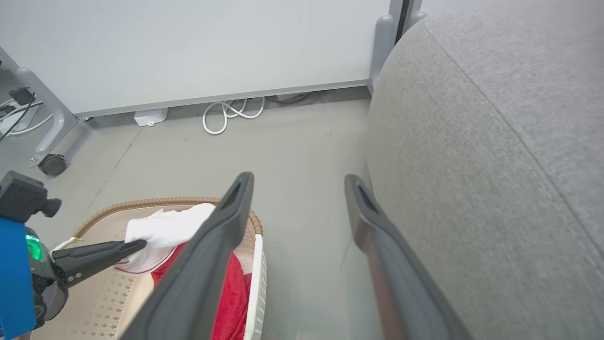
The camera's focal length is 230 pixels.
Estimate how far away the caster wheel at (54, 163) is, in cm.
62.6
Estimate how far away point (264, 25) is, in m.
0.549
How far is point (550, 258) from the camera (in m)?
0.108
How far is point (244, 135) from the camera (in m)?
0.695
